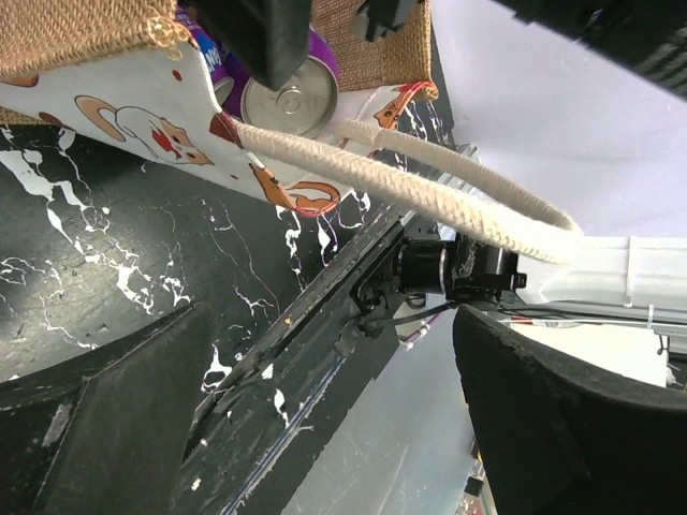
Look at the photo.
**camera to the spot at (614, 24) distance pls
I need it in cm. Digits only.**
11.8

**Can you measure the spot at (515, 222) to the spot at (162, 473)? I need it in cm. Digits only.**
11.5

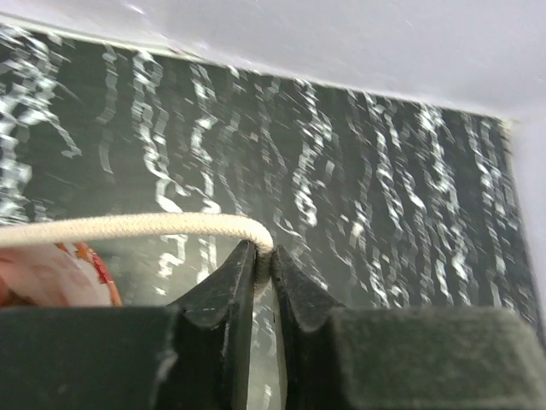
**camera to the spot at (83, 207) distance pls
I need it in cm. Digits only.**
30.6

**Can you measure the spot at (425, 53) to the spot at (83, 207)? I need it in cm. Digits only.**
46.8

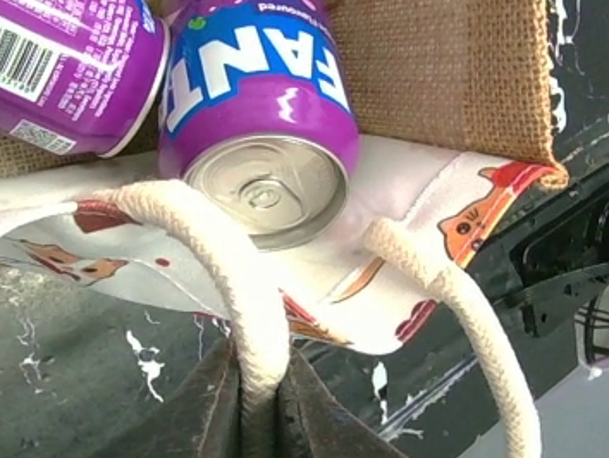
**camera to the spot at (181, 434) distance pls
I need it in cm. Digits only.**
8.9

**Can you measure the spot at (417, 7) to the spot at (272, 160)? I need it in cm. Digits only.**
7.4

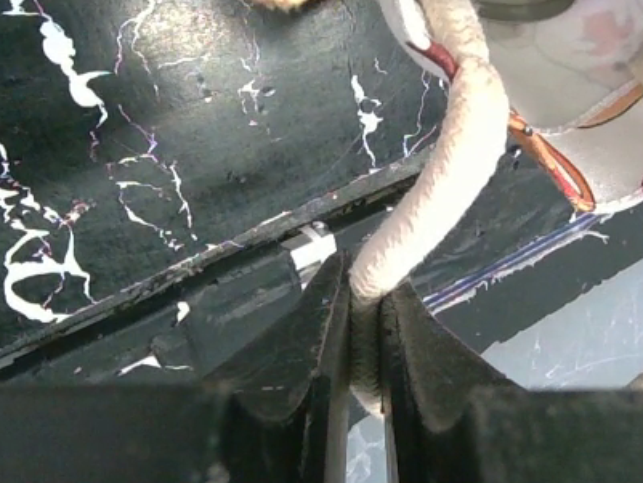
**camera to the spot at (361, 93) distance pls
I need it in cm. Digits only.**
24.7

**Can you measure the spot at (448, 58) to the spot at (614, 353)? I need it in cm. Digits only.**
39.3

